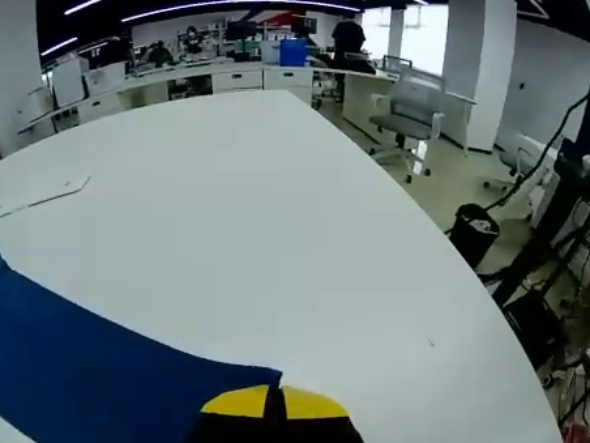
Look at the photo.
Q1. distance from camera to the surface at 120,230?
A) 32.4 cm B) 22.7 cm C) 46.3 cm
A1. B

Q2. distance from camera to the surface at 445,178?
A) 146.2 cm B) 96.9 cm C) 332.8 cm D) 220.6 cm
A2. D

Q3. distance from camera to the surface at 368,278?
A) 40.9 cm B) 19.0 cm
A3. B

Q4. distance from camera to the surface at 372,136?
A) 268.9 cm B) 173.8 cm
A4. A

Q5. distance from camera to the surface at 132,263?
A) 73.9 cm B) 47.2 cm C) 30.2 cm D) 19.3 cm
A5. D

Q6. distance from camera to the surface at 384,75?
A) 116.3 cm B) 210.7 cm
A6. B

